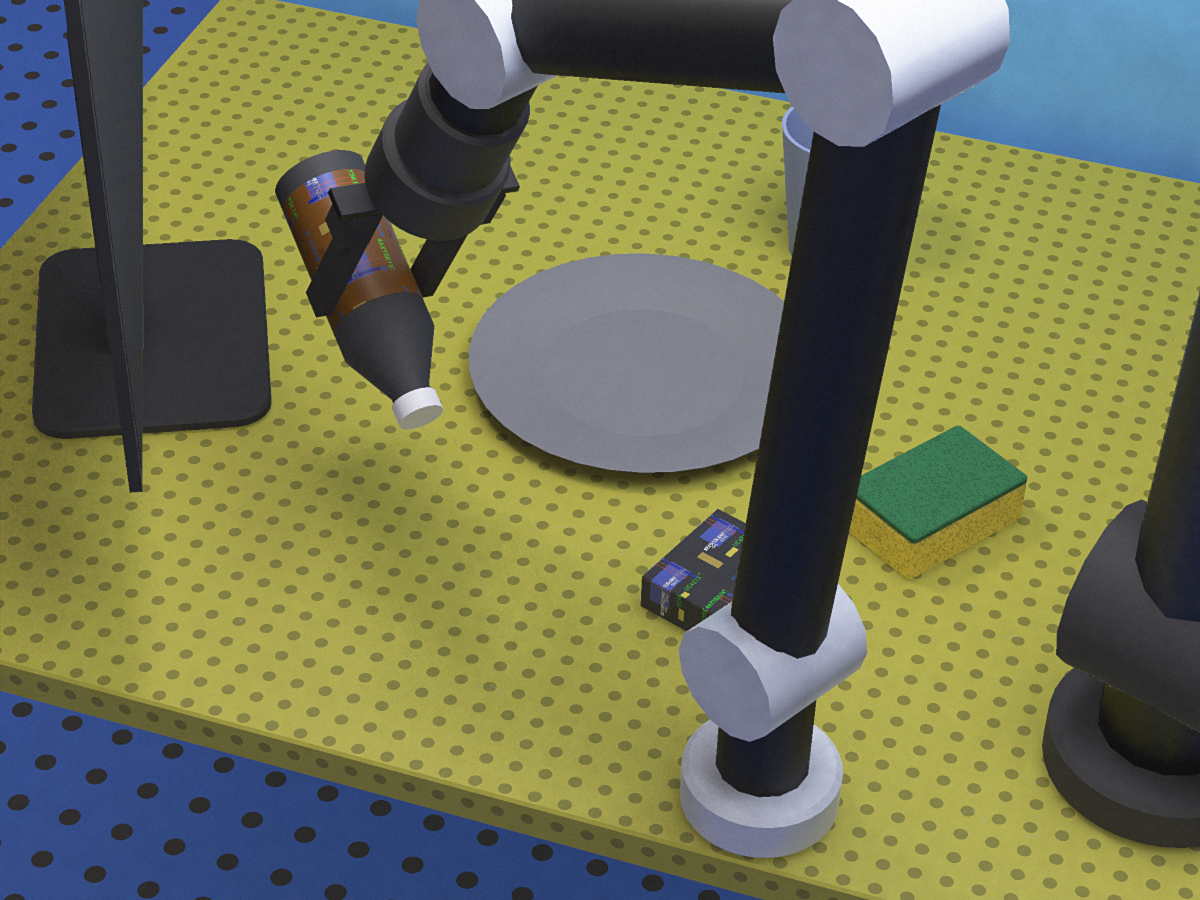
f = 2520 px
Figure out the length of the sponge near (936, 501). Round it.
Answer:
0.1 metres
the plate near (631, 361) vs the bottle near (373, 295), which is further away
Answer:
the plate
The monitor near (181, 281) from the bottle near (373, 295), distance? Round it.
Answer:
0.4 metres
